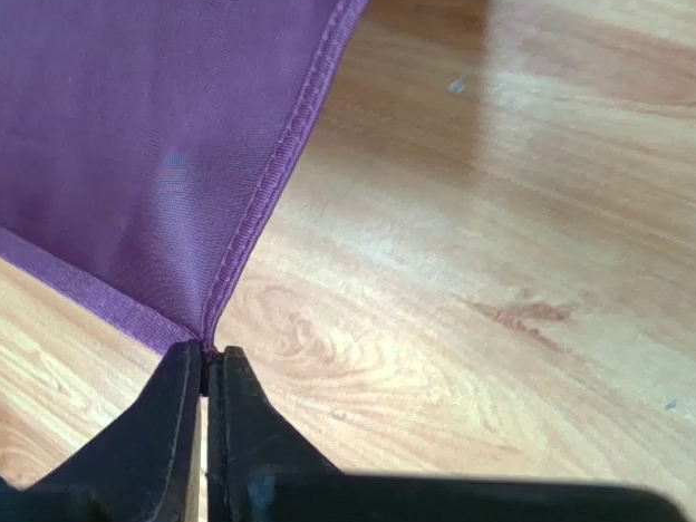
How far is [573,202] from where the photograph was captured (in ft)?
0.596

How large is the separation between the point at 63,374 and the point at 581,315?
205 millimetres

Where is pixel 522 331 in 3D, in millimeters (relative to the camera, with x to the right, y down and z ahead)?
(43, 18, 196)

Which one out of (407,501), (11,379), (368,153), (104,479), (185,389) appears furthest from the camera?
(11,379)

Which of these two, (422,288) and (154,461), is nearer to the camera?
(154,461)

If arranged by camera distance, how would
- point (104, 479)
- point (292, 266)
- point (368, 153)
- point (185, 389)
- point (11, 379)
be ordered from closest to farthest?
1. point (104, 479)
2. point (185, 389)
3. point (368, 153)
4. point (292, 266)
5. point (11, 379)

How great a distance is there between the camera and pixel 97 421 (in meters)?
0.287

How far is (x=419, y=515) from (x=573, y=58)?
0.156 metres

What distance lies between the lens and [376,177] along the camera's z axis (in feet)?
0.659

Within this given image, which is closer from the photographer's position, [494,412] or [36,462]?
[494,412]

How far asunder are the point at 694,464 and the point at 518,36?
0.359 ft

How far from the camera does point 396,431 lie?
22.2cm

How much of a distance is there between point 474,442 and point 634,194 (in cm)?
8.0

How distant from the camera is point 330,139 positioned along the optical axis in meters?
0.203

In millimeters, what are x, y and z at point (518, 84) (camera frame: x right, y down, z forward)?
(38, -41, 179)

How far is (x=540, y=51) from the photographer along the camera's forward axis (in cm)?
17.5

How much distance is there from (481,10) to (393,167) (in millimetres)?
44

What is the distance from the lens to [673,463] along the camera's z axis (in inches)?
7.50

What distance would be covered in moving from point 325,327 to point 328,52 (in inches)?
3.23

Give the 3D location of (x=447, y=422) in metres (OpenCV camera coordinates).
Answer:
(0.027, 0.046, 0.214)

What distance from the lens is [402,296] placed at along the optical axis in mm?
208

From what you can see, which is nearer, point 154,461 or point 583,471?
point 154,461

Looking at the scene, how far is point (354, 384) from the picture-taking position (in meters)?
0.224
